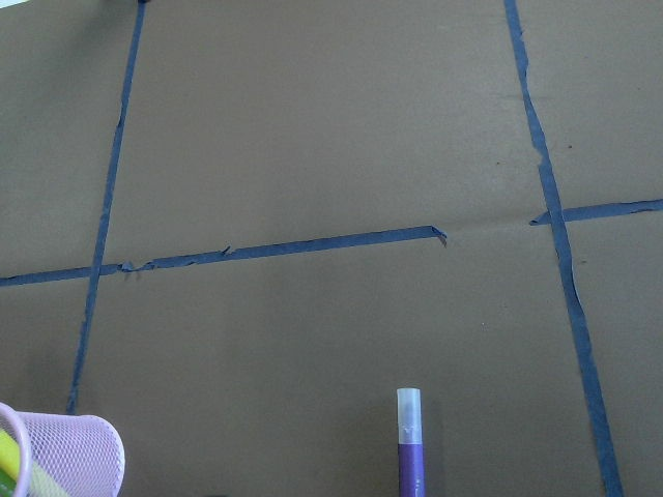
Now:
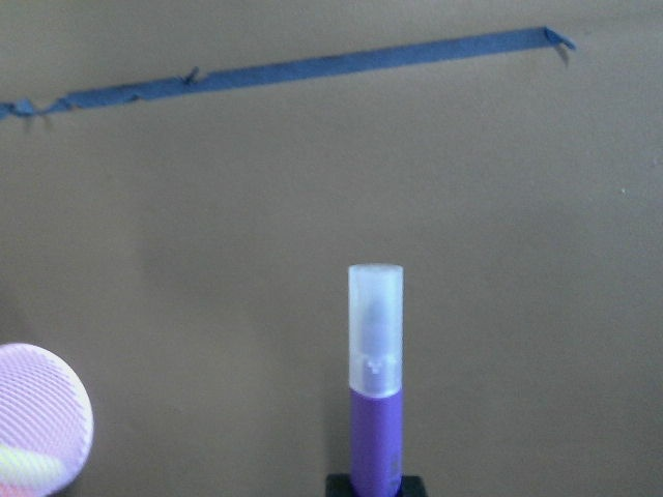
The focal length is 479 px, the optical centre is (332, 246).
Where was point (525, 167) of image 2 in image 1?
[421, 308]
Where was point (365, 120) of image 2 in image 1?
[324, 278]
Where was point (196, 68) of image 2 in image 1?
[229, 246]
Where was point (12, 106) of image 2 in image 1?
[121, 266]
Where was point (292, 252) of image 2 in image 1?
[273, 359]
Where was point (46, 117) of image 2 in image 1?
[138, 272]
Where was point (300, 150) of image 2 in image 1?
[284, 295]
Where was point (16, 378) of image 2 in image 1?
[88, 432]
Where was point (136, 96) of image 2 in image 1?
[192, 262]
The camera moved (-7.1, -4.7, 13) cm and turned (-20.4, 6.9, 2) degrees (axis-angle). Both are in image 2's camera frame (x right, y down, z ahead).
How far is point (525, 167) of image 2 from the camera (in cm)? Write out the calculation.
In image 1: (421, 308)
Lens distortion: small
With the camera's turn undone = (421, 308) rotated by (20.4, -6.9, -2) degrees = (362, 133)
Parallax in x = 362 − 525 = -163 px
Pixels from centre = 362 − 332 = 30 px
Depth = (focal length × move right − pixels from centre × move ahead) ÷ parallax = (479 × (-7.1) − 30 × 13) ÷ (-163) = (-3400.9 − 390) ÷ (-163) = -3790.9 ÷ (-163) = 23.3 cm
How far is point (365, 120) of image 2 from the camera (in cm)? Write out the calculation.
In image 1: (324, 278)
Lens distortion: small
With the camera's turn undone = (324, 278) rotated by (20.4, -6.9, -2) degrees = (262, 104)
Parallax in x = 262 − 365 = -103 px
Pixels from centre = 262 − 332 = -70 px
Depth = (focal length × move right − pixels from centre × move ahead) ÷ parallax = (479 × (-7.1) − (-70) × 13) ÷ (-103) = (-3400.9 − (-910)) ÷ (-103) = -2490.9 ÷ (-103) = 24.2 cm
